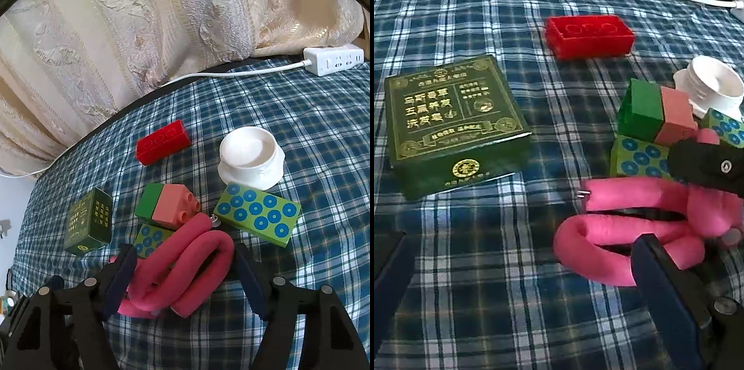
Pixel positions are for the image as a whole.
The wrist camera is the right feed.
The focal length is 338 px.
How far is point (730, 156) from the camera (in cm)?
11.0
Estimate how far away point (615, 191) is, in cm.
15.2
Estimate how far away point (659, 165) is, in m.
0.174
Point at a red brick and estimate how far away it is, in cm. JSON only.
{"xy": [587, 37], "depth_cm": 23.5}
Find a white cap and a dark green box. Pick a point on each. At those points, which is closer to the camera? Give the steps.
White cap: pixel (711, 90), depth ≈ 21.3 cm
Dark green box: pixel (453, 130), depth ≈ 15.3 cm
Comparison: 15.3 < 21.3
Closer to the camera: dark green box
